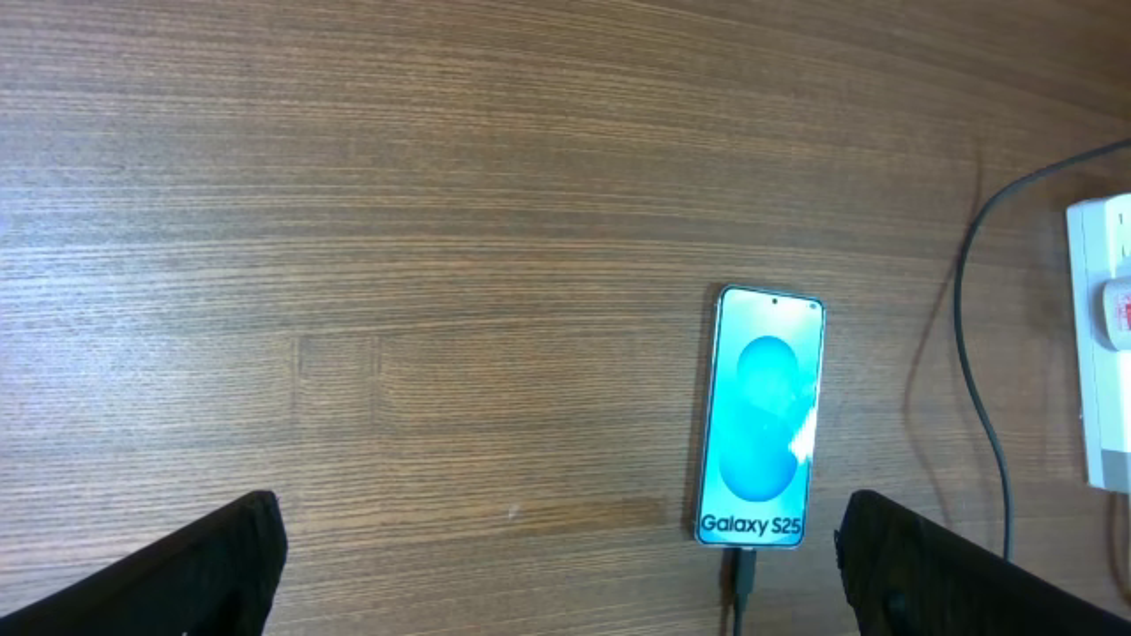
<question>Please, the length of the phone, in inches? Roughly is fine.</question>
<answer>6</answer>
